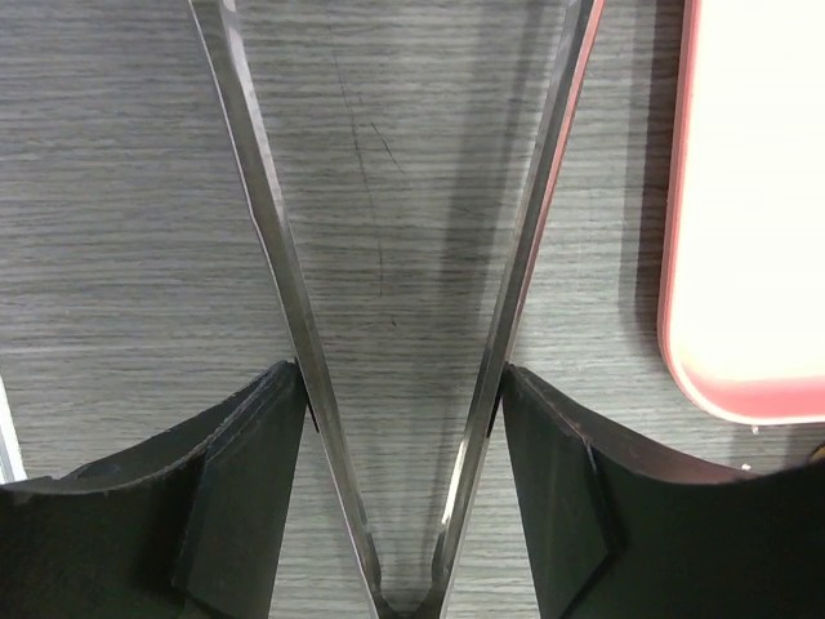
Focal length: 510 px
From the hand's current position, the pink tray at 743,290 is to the right.
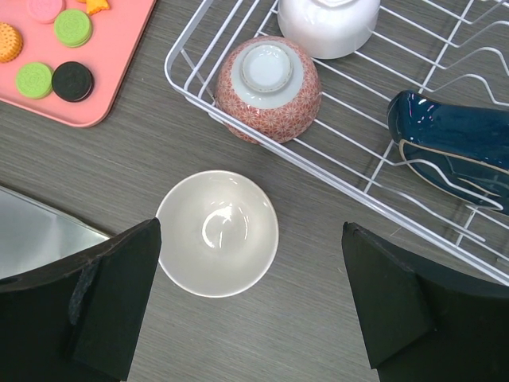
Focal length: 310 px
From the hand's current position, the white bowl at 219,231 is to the left.
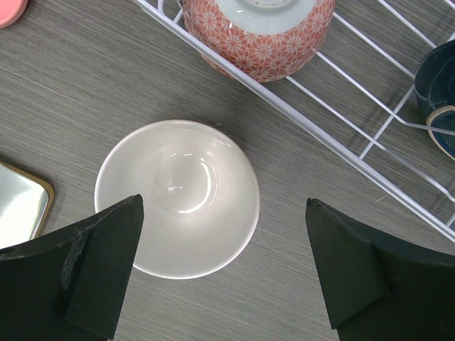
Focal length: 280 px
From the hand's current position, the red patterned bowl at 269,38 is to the right.
